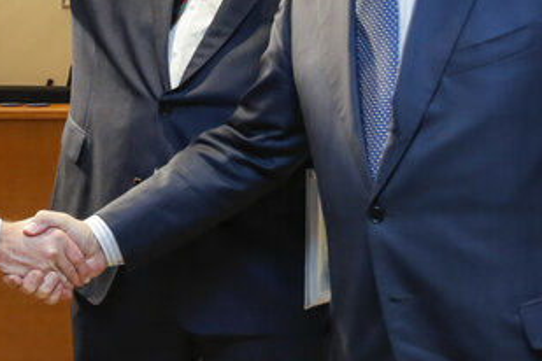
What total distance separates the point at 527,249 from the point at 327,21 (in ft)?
1.39

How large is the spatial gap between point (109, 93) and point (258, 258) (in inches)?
14.7

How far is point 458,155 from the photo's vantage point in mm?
1402

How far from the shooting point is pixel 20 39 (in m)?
9.27

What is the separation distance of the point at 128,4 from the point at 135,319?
1.76 feet

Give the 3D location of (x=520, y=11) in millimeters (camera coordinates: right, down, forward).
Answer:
(297, -202, 1392)

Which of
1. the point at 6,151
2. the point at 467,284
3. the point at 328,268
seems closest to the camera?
the point at 467,284

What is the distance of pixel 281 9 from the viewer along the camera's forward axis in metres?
1.76

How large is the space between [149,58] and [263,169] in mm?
275

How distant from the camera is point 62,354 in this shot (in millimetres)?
3715

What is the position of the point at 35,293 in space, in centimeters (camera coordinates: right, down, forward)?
(-41, 20, 201)

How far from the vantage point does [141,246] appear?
72.9 inches

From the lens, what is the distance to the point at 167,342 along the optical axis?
6.47 ft

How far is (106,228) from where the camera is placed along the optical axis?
73.2 inches

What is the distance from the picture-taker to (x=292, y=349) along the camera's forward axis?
1941 mm

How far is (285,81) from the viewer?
1766mm

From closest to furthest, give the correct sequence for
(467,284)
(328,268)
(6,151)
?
(467,284) → (328,268) → (6,151)

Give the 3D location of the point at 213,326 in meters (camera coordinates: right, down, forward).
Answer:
(-0.10, 0.24, 1.92)

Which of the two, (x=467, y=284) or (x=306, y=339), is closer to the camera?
(x=467, y=284)

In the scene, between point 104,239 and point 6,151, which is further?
point 6,151

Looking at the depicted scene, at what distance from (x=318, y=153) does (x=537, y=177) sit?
33cm

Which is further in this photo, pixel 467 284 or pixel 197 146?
pixel 197 146
